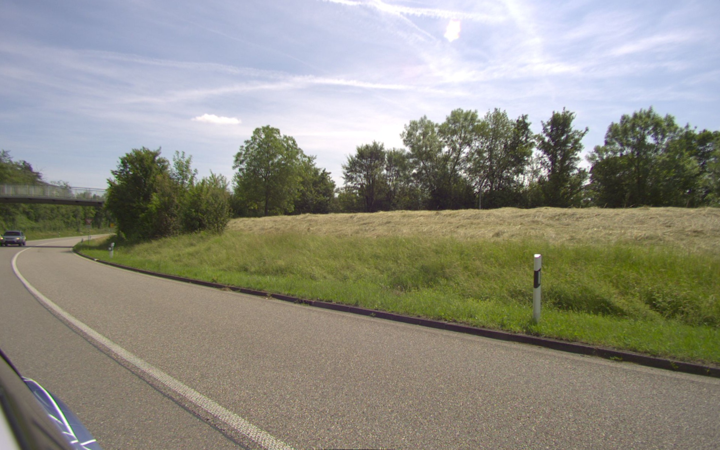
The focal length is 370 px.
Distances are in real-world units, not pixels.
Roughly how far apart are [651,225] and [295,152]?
3602 cm

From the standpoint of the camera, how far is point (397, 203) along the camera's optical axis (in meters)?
50.0

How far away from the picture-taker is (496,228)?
12.5 m

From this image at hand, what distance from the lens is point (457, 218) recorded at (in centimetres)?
1523

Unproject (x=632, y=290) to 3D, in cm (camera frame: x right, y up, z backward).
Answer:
(514, -120, -691)

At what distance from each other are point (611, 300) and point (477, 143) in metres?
32.9

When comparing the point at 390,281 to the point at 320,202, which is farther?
the point at 320,202

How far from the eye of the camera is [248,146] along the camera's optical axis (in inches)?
1645

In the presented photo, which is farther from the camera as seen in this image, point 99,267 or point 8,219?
point 8,219

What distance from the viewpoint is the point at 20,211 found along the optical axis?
2643 inches

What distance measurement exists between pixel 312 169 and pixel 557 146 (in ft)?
114

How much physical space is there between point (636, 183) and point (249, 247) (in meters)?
32.3

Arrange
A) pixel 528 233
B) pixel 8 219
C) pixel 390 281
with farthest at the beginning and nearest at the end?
pixel 8 219 → pixel 528 233 → pixel 390 281

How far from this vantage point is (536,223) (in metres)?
12.3

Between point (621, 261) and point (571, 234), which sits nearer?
point (621, 261)

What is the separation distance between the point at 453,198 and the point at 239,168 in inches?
891

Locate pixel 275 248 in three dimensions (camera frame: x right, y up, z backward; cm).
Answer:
(-340, -102, -1620)

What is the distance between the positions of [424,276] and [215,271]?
28.2 feet

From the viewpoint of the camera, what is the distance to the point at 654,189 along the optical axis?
96.6ft

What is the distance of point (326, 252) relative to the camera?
12.9 m

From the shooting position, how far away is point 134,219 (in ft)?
115

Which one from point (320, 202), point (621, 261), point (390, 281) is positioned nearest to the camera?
point (621, 261)

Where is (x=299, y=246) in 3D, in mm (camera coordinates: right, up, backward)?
(-2146, -888, -14736)
